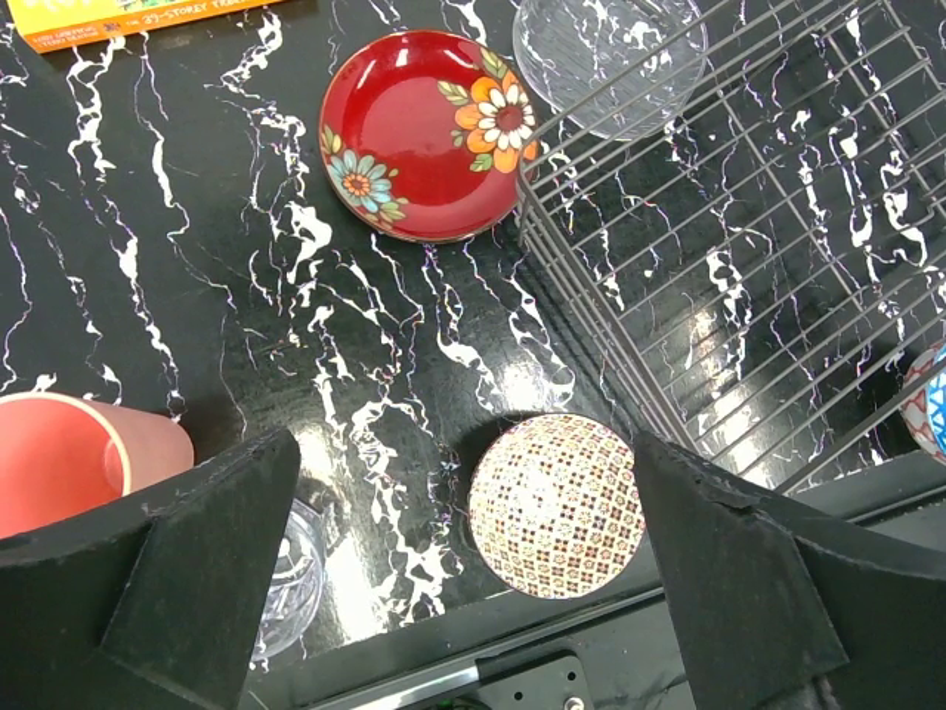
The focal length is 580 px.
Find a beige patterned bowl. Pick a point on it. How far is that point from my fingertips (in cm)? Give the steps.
Where the fingertips would meet: pixel (467, 435), depth ≈ 14.9 cm
Beige patterned bowl: pixel (556, 518), depth ≈ 34.7 cm
Forward = object depth - fingertip depth = 34.7 - 14.9 = 19.8 cm
Right of the fingertips ≈ 5.1 cm
Down from the fingertips ≈ 7.6 cm
Distance = sqrt(forward^2 + right^2 + down^2) = sqrt(19.8^2 + 5.1^2 + 7.6^2) = 21.8 cm
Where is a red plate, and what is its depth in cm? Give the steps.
Position in the image: (429, 119)
Opposite edges: (427, 31), (427, 241)
Span in pixels = 241 - 31 = 210 px
Real span ≈ 15.6 cm
Distance from the camera = focal length * real span / span in pixels = 580 * 15.6 / 210 = 43.1 cm
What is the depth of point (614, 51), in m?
0.453
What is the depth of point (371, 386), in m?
0.412
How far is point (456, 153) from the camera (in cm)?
42.5
